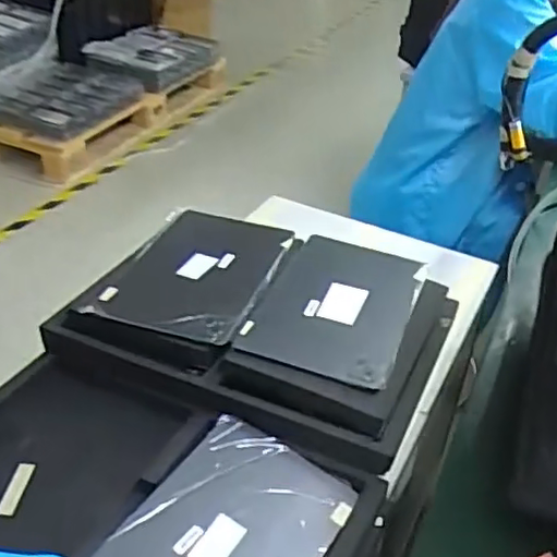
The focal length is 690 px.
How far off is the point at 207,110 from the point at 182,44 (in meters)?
0.24

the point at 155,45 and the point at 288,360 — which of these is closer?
the point at 288,360

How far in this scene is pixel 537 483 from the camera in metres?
0.51

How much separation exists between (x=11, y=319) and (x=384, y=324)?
1322 millimetres

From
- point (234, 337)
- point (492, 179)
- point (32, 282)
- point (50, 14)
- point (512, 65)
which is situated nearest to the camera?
point (234, 337)

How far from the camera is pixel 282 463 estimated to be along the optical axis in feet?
2.28

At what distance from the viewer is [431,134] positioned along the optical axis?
1294 millimetres

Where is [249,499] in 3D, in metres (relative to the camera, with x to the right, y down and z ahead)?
(-0.028, 0.213, 0.658)

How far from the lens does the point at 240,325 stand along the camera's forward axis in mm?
767

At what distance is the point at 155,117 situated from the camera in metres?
2.51

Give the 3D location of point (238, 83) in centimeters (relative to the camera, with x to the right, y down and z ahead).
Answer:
(-15.8, -77.9, 282.4)

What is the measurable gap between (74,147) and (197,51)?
666 mm

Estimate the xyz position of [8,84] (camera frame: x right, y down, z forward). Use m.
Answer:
(-0.834, -0.599, 2.245)

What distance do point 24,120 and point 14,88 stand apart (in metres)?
0.14

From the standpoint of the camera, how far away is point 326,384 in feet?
2.33

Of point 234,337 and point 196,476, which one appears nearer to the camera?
point 196,476

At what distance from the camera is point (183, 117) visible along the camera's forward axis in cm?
256.4

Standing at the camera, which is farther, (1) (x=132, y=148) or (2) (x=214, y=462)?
(1) (x=132, y=148)

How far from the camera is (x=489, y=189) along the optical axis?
1.31 metres

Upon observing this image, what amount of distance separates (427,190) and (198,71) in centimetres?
144.8

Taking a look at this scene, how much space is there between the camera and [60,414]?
751 millimetres

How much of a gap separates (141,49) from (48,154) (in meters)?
0.56

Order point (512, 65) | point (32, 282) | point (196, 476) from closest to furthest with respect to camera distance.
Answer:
point (196, 476)
point (512, 65)
point (32, 282)
